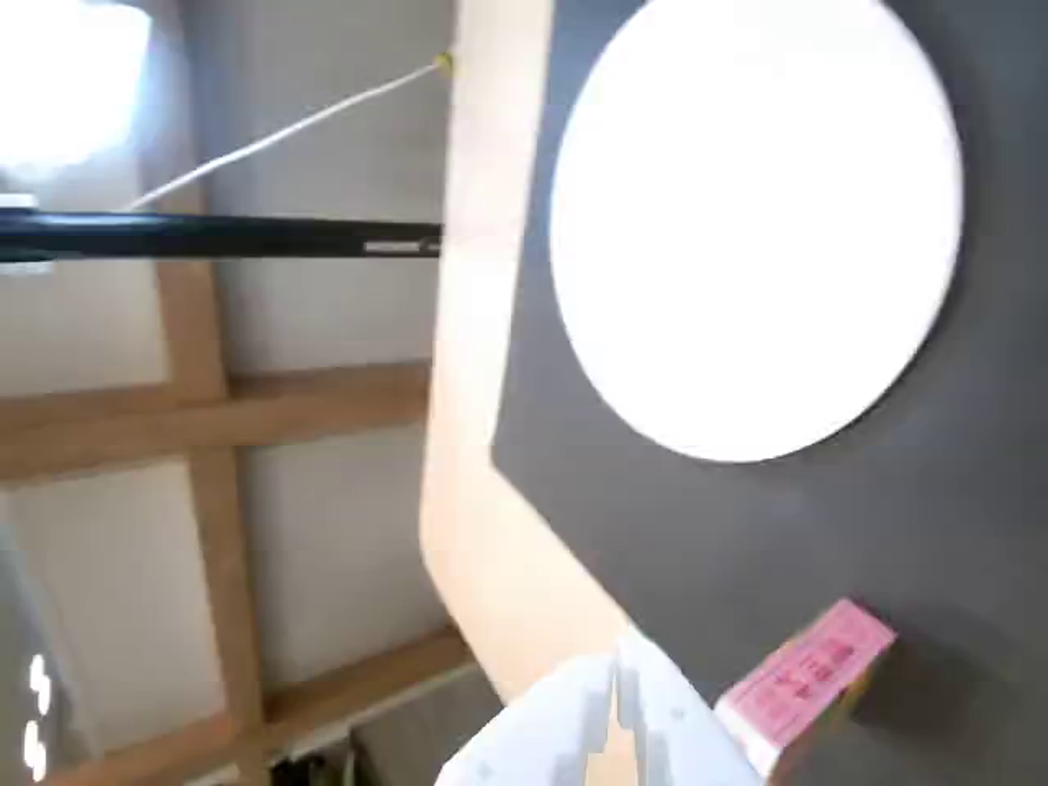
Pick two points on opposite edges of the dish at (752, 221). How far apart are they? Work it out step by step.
True size ~ 17.3 cm
Edges: (551, 231), (960, 231)
Size in pixels = 960 - 551 = 409 px
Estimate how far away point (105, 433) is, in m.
0.666
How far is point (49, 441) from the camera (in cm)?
64.2
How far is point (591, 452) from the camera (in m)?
0.314
